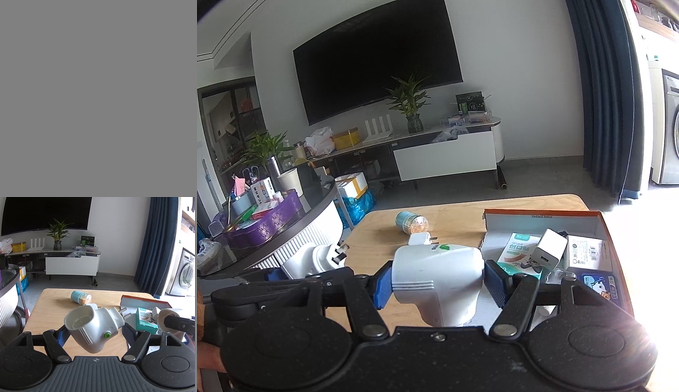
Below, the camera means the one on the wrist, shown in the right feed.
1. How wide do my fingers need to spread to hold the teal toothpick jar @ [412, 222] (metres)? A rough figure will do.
0.05 m
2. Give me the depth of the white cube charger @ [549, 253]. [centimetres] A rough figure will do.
28 cm
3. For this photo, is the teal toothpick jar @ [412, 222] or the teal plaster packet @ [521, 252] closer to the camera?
the teal plaster packet
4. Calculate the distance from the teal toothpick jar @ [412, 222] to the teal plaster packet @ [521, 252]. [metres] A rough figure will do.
0.22 m
